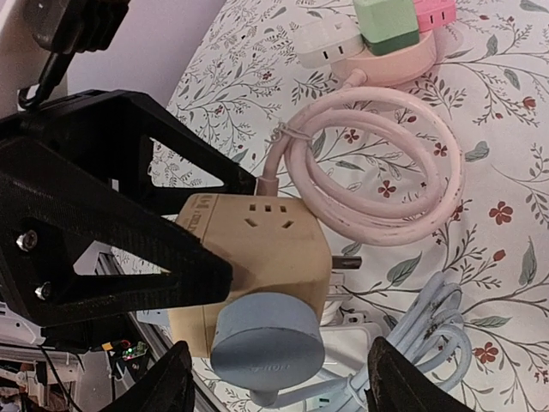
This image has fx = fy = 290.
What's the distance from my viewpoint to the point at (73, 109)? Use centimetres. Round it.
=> Roughly 9 cm from the viewpoint.
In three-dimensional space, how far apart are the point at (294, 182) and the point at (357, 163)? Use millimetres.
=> Somewhere around 137 mm.
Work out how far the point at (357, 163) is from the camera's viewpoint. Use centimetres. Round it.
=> 25 cm.
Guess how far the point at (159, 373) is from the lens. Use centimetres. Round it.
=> Depth: 7 cm.
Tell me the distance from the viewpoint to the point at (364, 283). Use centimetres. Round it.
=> It's 21 cm away.
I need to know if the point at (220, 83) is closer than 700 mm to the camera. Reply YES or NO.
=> YES
